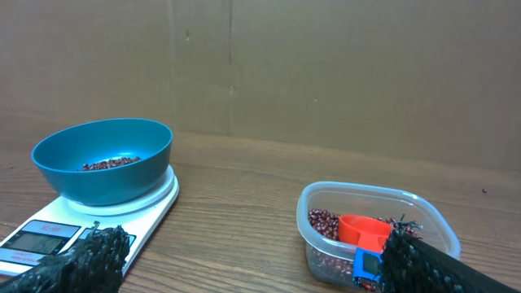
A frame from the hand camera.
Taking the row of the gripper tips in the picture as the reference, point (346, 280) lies below it.
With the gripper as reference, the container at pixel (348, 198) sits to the right.
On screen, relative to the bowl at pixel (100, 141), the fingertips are lower.
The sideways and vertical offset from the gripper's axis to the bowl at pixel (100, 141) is 10 inches left and 4 inches down.
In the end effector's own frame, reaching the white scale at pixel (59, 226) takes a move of 10 inches left, 6 inches down and 7 inches forward.
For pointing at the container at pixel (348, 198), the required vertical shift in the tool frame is down.
